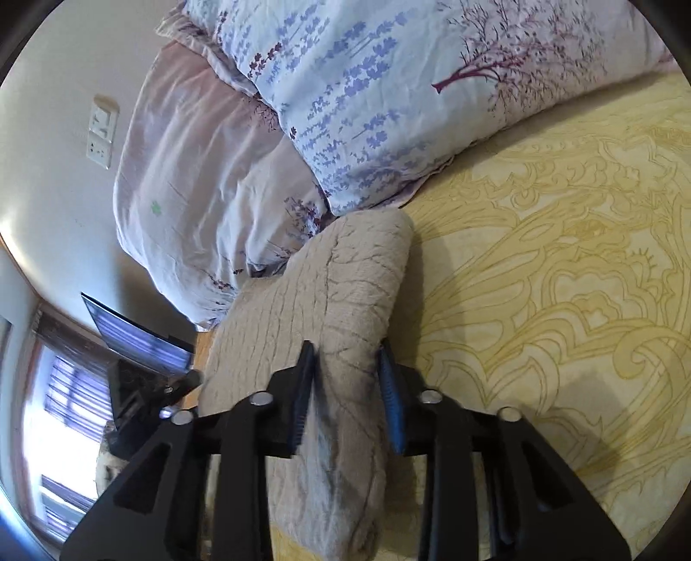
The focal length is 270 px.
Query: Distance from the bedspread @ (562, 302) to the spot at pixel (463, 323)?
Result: around 5.4 cm
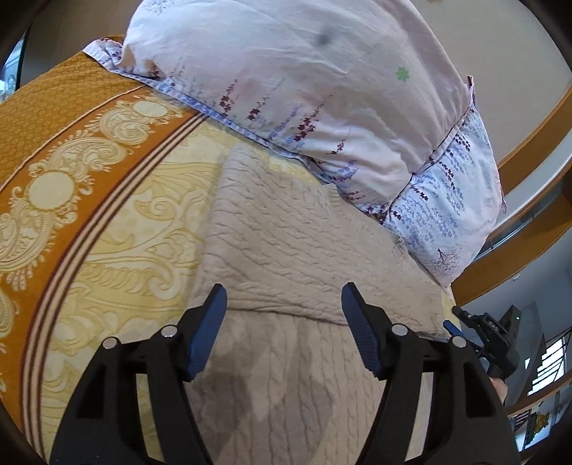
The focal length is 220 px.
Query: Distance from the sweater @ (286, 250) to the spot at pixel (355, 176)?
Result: around 18.0 cm
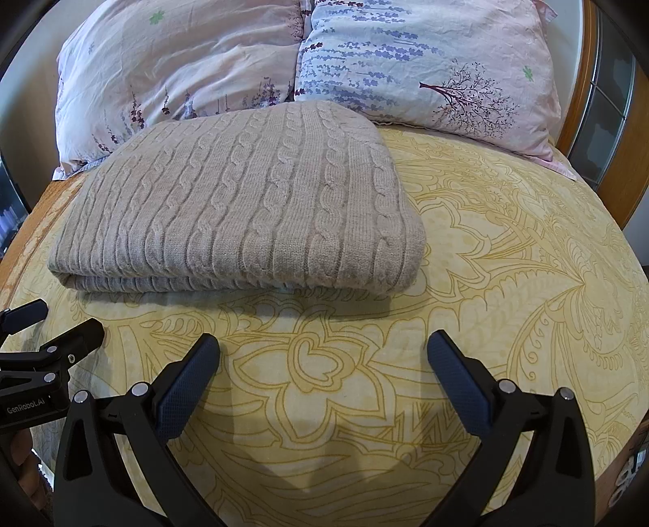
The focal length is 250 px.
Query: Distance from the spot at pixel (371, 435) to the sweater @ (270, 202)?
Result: around 11.4 cm
